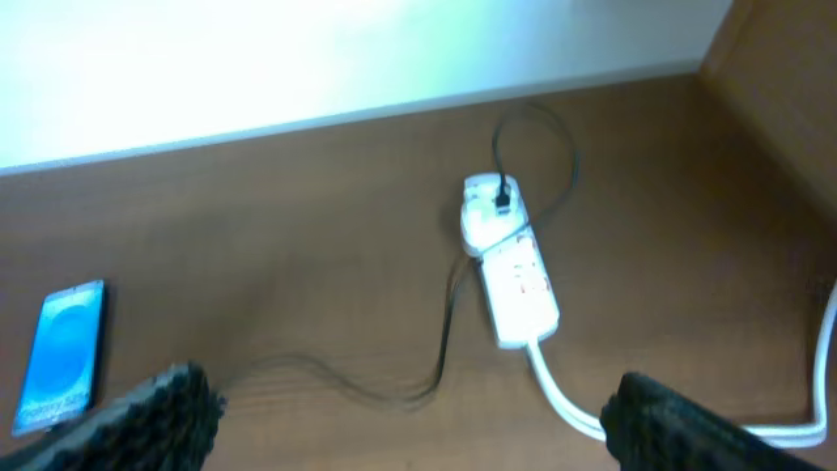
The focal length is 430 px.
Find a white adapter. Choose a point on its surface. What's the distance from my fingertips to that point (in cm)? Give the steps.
Where the fingertips would meet: at (413, 390), depth ~ 9.5 cm
White adapter: at (498, 236), depth ~ 46.7 cm
Forward = object depth - fingertip depth = 46.7 - 9.5 = 37.2 cm
Right of the fingertips ~ 9.3 cm
Down from the fingertips ~ -3.3 cm
Total distance = sqrt(forward**2 + right**2 + down**2) = sqrt(37.2**2 + 9.3**2 + (-3.3)**2) = 38.5 cm
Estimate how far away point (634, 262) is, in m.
0.49
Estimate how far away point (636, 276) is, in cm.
47.9
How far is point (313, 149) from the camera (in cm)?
63.3
